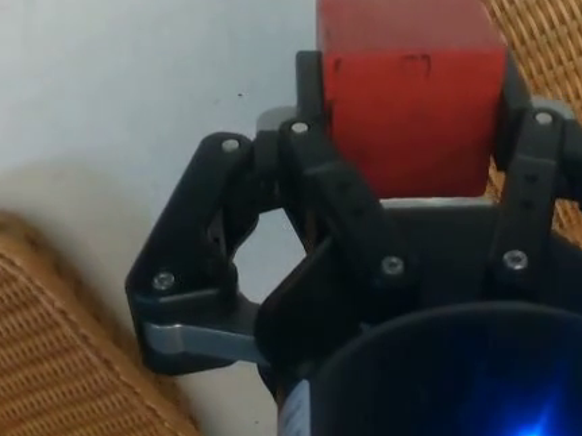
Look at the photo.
* **point <188, 141> range from camera:** 0.485 metres.
* **point <99, 23> range from camera:** 0.438 metres.
* **point <3, 128> range from camera:** 0.478 metres.
* **point <31, 325> range from camera:** 0.564 metres.
* **point <289, 244> range from camera:** 0.536 metres.
* **point <224, 104> range from camera:** 0.471 metres.
* **viewer distance to point <38, 365>:** 0.588 metres.
